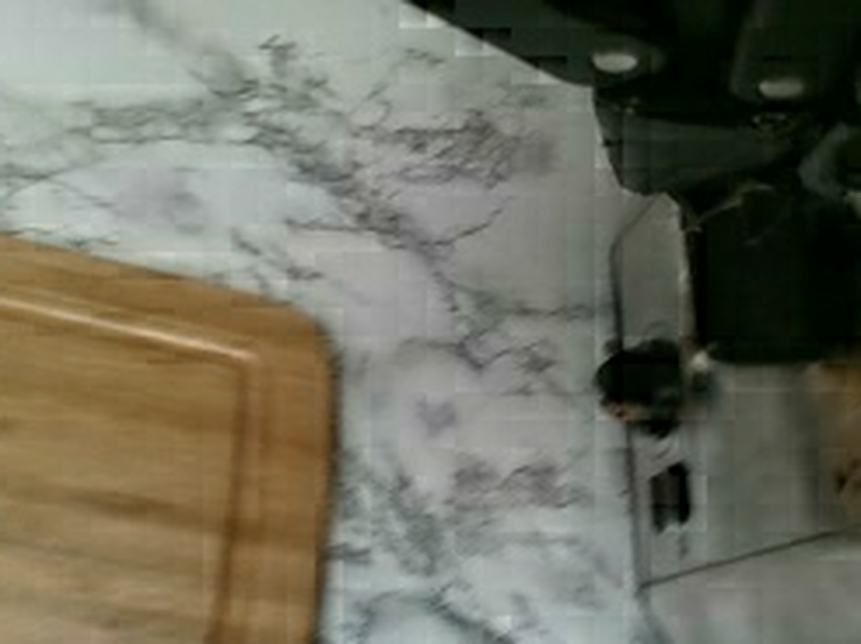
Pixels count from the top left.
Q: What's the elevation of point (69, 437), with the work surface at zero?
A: Point (69, 437) is 0.7 inches above the work surface.
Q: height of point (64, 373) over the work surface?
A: Point (64, 373) is 0.7 inches above the work surface.
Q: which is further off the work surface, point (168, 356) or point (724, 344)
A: The one that's higher is point (724, 344).
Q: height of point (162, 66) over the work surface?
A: Measured up from the work surface, point (162, 66) is at 0.0 inches.
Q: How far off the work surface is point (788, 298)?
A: Measured up from the work surface, point (788, 298) is at 6.0 inches.
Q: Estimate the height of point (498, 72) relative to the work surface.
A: Measured up from the work surface, point (498, 72) is at 0.0 inches.
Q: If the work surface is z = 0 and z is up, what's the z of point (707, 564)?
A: Relative to the work surface, the height of point (707, 564) is 2.9 inches.
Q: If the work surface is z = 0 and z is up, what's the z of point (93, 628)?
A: Measured up from the work surface, point (93, 628) is at 0.7 inches.
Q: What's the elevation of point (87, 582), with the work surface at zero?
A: Relative to the work surface, the height of point (87, 582) is 0.7 inches.
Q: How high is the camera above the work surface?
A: The lens's height over the work surface is 13.1 inches.
